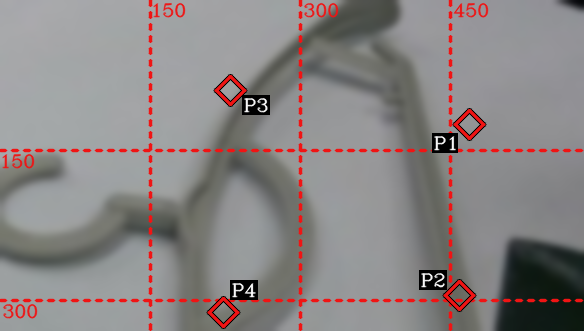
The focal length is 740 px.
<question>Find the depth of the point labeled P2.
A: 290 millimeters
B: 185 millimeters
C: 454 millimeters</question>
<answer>A: 290 millimeters</answer>
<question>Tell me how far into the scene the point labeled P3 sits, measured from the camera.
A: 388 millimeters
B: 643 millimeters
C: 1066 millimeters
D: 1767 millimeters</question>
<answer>A: 388 millimeters</answer>
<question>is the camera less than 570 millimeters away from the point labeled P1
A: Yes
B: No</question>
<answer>A: Yes</answer>
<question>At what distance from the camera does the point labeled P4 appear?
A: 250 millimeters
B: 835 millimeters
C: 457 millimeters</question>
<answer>A: 250 millimeters</answer>
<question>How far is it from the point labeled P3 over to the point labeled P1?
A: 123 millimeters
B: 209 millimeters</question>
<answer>A: 123 millimeters</answer>
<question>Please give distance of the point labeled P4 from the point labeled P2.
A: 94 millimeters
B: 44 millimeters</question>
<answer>A: 94 millimeters</answer>
